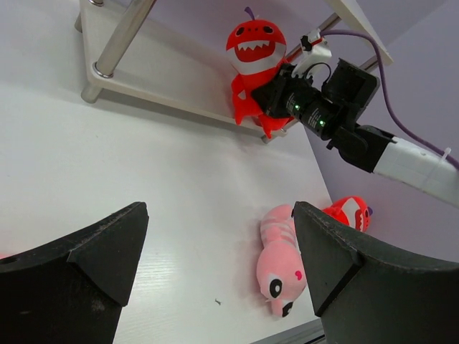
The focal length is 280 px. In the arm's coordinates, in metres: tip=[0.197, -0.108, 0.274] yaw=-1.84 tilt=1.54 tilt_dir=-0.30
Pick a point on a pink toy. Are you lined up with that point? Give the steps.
Pink toy: pixel (281, 276)
Going straight down, the gripper lands at: (73, 298)
Gap right in the picture ≈ 0.285 m
Gap up in the picture ≈ 0.063 m
Picture right, in the arm's axes = (cos(yaw), sin(yaw)) = (cos(-1.84), sin(-1.84)) = (-0.266, -0.964)
Picture up, in the arm's axes = (-sin(yaw), cos(yaw)) = (0.964, -0.266)
Move = gap right × picture right + gap up × picture up = 0.285 × (-0.266, -0.964) + 0.063 × (0.964, -0.266) = (-0.015, -0.291) m
New position = tip + move = (0.197, -0.108) + (-0.015, -0.291) = (0.182, -0.399) m
Distance to move = √((-0.015)² + (-0.291)²) = 0.291 m
Lined up (within 0.02 m)? 0.291 ≥ 0.02, so no
